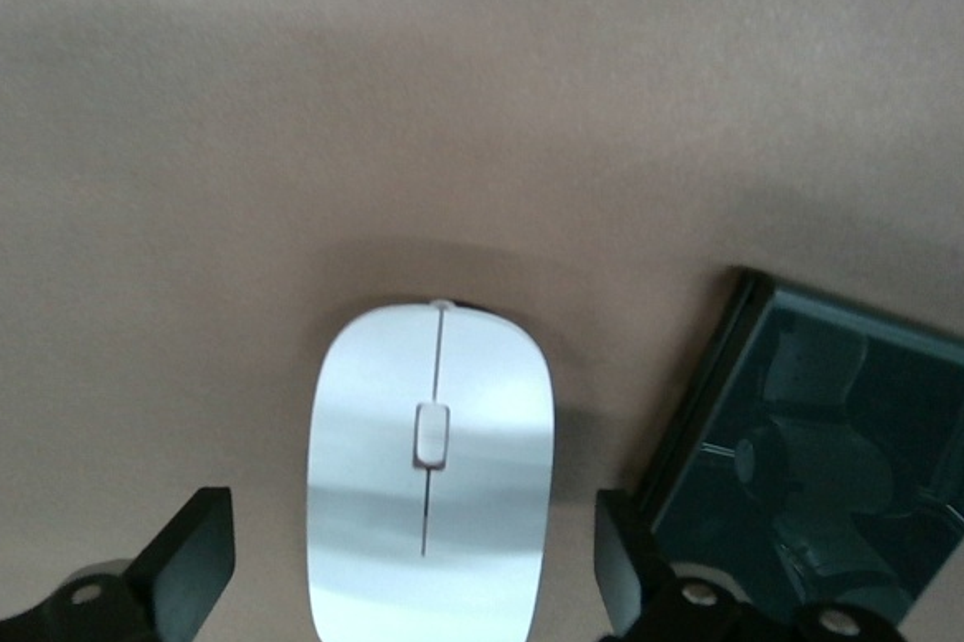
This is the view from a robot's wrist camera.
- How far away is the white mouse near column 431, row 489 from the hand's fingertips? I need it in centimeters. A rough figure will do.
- The fingertips are 3 centimeters from the white mouse near column 431, row 489.
